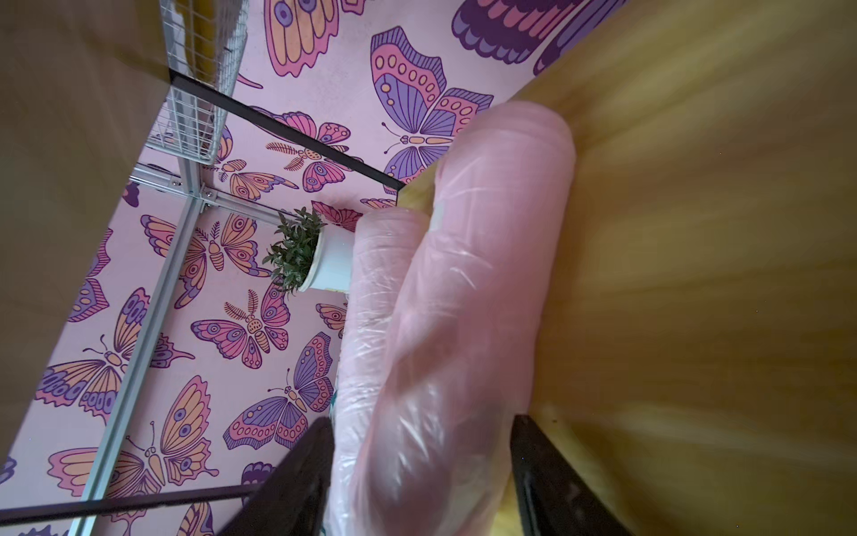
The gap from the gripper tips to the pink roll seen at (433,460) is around 0.014 m.
